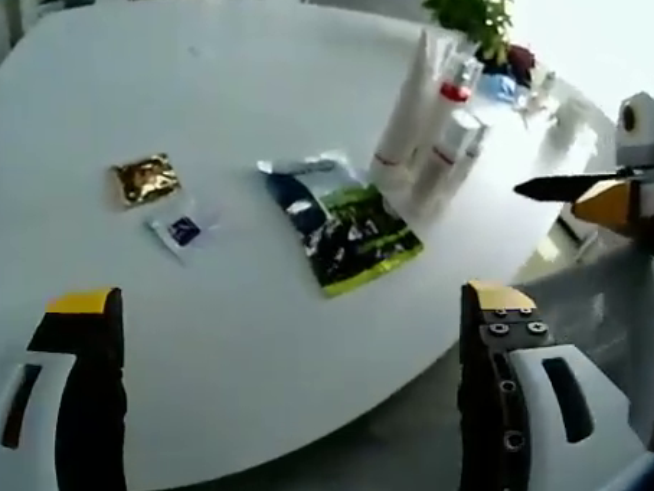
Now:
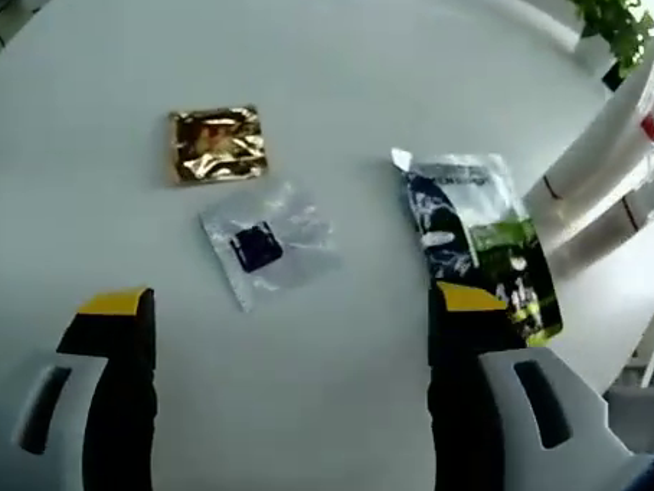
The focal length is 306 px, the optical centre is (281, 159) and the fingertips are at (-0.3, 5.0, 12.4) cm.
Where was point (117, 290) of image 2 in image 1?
[85, 290]
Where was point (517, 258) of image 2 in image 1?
[363, 209]
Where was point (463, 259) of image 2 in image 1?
[318, 217]
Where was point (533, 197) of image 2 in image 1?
[372, 169]
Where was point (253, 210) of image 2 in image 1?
[177, 211]
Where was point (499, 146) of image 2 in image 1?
[343, 143]
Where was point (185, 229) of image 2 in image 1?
[138, 230]
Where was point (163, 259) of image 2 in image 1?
[123, 255]
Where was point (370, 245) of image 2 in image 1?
[253, 219]
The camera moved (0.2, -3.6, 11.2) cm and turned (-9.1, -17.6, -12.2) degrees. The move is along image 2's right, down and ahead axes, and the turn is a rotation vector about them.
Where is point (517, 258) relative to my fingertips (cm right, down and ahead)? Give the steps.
Same point in image 1: (363, 209)
Lens distortion: too large to triangulate
Estimated depth: about 15.6 cm
Right of the camera: about 16.4 cm
Down from the camera: about 6.9 cm
Offset = (right, down, depth) - fingertips = (16.4, 6.9, 15.6) - (-0.3, 5.0, 12.4) = (16.7, 1.9, 3.2) cm
Is that point where the fingertips would close? no
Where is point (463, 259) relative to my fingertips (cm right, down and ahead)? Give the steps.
Same point in image 1: (318, 217)
Lens distortion: too large to triangulate
Estimated depth: about 15.6 cm
Right of the camera: about 11.1 cm
Down from the camera: about 6.2 cm
Offset = (right, down, depth) - fingertips = (11.1, 6.2, 15.6) - (-0.3, 5.0, 12.4) = (11.4, 1.2, 3.2) cm
Is that point where the fingertips would close? no
